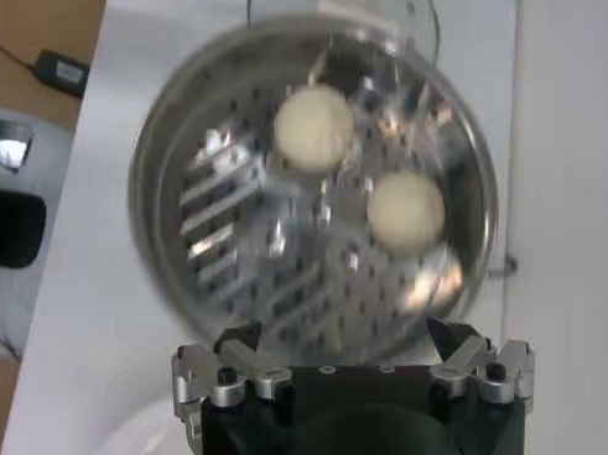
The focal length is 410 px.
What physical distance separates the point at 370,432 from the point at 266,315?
25.4 cm

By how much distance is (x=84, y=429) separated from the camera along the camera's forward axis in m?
0.465

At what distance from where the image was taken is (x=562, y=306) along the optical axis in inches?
20.26

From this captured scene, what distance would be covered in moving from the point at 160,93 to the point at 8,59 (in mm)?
1272

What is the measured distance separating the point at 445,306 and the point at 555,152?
363 mm

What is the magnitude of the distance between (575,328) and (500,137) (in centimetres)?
28.8

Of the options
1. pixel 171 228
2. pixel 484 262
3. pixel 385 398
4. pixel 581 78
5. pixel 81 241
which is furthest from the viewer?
pixel 581 78

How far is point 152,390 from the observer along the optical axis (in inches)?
18.91

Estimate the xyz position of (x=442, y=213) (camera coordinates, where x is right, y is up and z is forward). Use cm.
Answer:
(12.7, 1.3, 36.7)

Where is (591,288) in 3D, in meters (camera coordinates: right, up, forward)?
(0.380, -0.081, 0.512)

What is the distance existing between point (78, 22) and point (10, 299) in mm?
871

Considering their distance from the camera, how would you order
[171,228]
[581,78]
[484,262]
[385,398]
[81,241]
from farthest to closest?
[581,78] > [81,241] > [171,228] > [484,262] > [385,398]

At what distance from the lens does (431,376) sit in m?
0.155

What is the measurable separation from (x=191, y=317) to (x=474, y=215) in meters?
0.254

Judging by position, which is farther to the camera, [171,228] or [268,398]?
[171,228]

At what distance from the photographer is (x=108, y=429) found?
467 millimetres

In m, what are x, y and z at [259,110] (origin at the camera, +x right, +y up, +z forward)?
(-0.043, 0.113, 0.399)

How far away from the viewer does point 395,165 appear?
408 mm

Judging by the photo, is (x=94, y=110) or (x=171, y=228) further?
(x=94, y=110)

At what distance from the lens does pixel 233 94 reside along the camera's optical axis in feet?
1.303

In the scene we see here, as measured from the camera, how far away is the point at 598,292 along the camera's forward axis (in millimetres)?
509

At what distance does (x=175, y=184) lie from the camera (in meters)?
0.371
